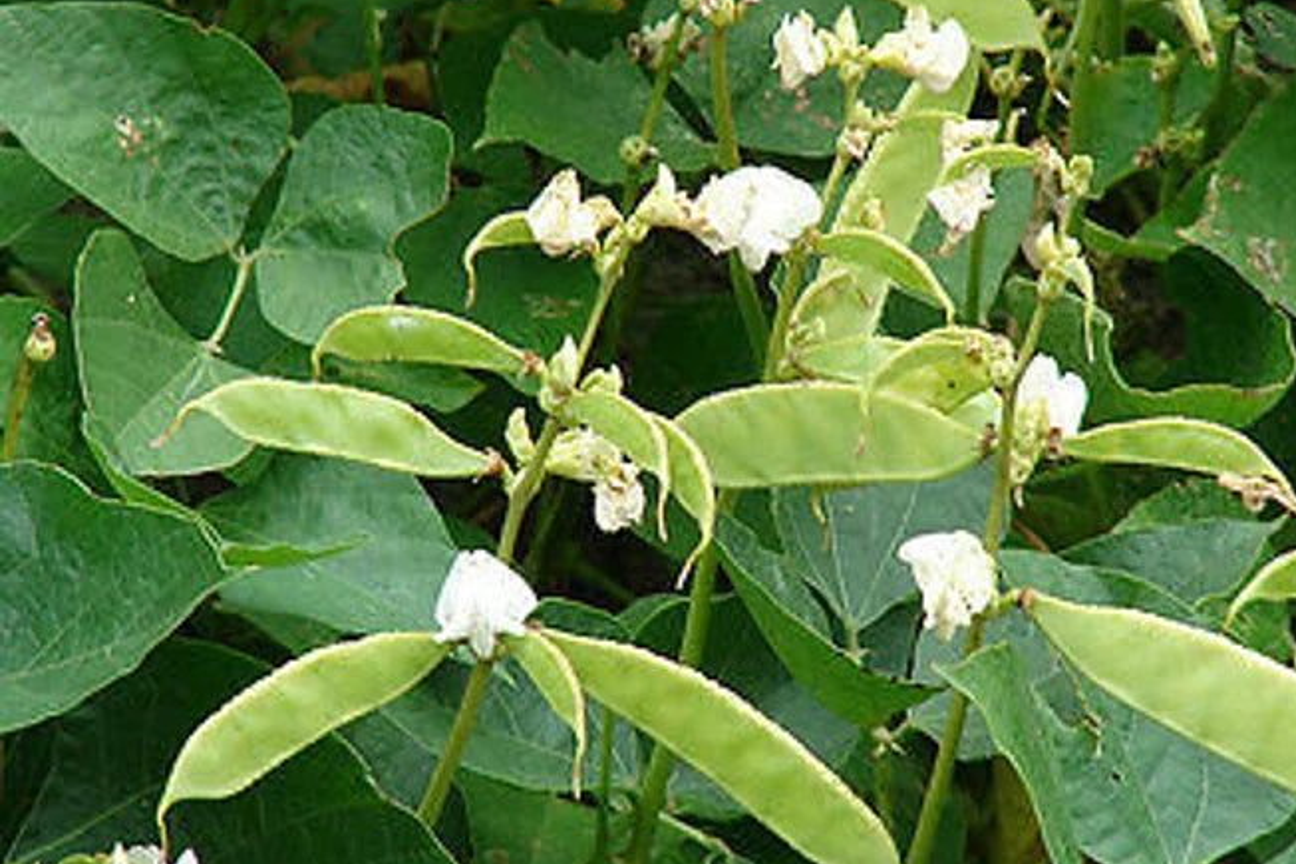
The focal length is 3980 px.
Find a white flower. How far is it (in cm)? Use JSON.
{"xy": [754, 213], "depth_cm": 64.4}
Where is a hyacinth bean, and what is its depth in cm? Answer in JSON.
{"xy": [1245, 710], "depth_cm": 61.8}
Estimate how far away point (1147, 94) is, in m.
0.87
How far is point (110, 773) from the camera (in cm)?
71.1
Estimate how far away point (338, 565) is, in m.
0.71
